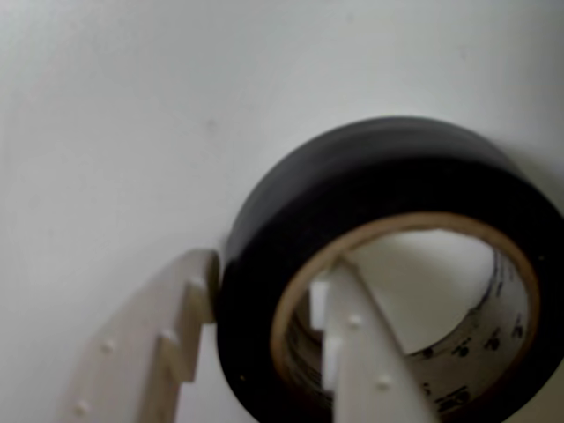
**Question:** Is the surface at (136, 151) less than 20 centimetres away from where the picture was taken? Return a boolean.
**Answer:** true

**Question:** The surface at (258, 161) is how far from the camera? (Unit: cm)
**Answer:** Somewhere near 11.1 centimetres.

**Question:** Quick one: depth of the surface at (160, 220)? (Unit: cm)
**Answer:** It's about 12.4 centimetres away.

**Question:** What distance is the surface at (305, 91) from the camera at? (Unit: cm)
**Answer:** Depth: 9.9 centimetres.

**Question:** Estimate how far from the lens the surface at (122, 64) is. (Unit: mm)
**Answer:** It's about 97 millimetres away.

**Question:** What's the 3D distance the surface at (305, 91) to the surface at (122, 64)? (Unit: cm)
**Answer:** It's about 8.4 centimetres.

